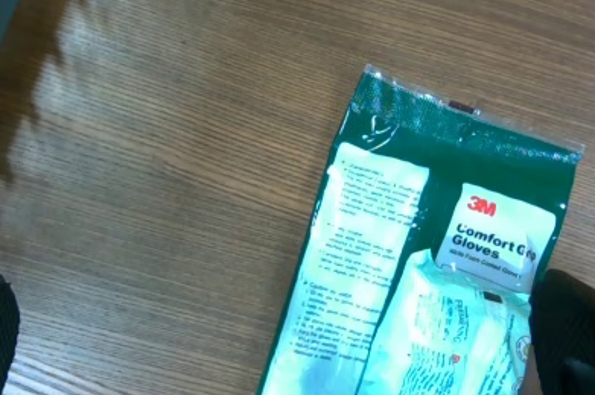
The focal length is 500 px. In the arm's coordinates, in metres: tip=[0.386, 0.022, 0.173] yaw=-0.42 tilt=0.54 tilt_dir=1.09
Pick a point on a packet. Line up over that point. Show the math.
Packet: at (442, 204)
Spot straight below the gripper: (261, 214)
Error right in the picture ≈ 0.099 m
Error up in the picture ≈ 0.007 m
Picture right, in the arm's axes = (cos(yaw), sin(yaw)) = (cos(-0.42), sin(-0.42)) = (0.913, -0.408)
Picture up, in the arm's axes = (-sin(yaw), cos(yaw)) = (0.408, 0.913)
Move = error right · picture right + error up · picture up = 0.099 · (0.913, -0.408) + 0.007 · (0.408, 0.913) = (0.093, -0.034) m
Target = tip + move = (0.386, 0.022) + (0.093, -0.034) = (0.479, -0.012) m
Distance to move = √(0.093² + (-0.034)²) = 0.099 m
Lined up before the move (within 0.02 m)? 0.099 ≥ 0.02, so no
